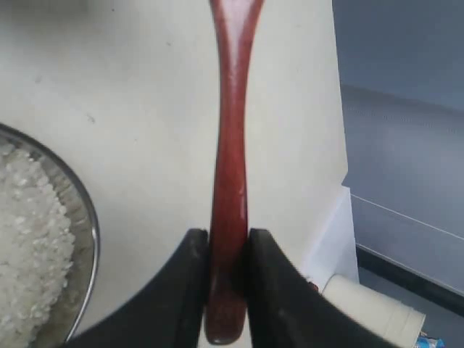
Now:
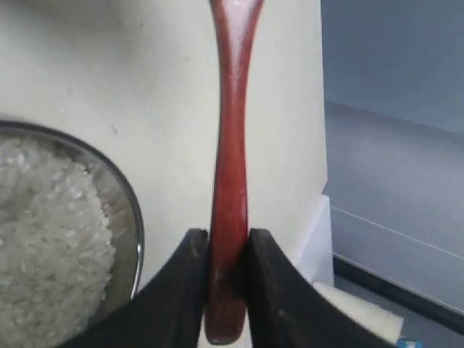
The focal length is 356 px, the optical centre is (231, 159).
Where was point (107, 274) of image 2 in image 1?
[67, 262]
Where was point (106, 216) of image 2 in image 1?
[62, 204]
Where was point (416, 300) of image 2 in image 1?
[448, 296]
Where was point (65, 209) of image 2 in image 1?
[10, 195]
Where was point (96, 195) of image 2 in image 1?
[48, 182]
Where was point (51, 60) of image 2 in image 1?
[15, 47]
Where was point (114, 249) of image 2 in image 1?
[73, 236]
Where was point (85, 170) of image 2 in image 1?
[30, 157]
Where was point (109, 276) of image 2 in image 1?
[70, 264]
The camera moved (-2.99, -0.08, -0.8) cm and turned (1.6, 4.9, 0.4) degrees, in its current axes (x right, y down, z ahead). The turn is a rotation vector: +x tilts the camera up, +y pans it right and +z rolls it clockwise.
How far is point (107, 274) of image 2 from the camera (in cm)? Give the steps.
Same point in image 1: (67, 262)
Lens distortion: small
Corrected for the turn = (67, 262) rotated by (-1.6, -4.9, -0.4) degrees = (28, 279)
Shift in x = 28 − 107 = -79 px
Pixels from centre = 28 − 231 = -203 px
Depth = (focal length × move right − pixels from centre × move ahead) / shift = (356 × (-2.99) − (-203) × (-0.8)) / (-79) = (-1064.44 − 162.4) / (-79) = -1226.84 / (-79) = 15.5 cm
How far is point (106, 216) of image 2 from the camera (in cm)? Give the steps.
Same point in image 1: (62, 204)
Lens distortion: small
Corrected for the turn = (62, 204) rotated by (-1.6, -4.9, -0.4) degrees = (23, 218)
Shift in x = 23 − 106 = -83 px
Pixels from centre = 23 − 231 = -208 px
Depth = (focal length × move right − pixels from centre × move ahead) / shift = (356 × (-2.99) − (-208) × (-0.8)) / (-83) = (-1064.44 − 166.4) / (-83) = -1230.84 / (-83) = 14.8 cm
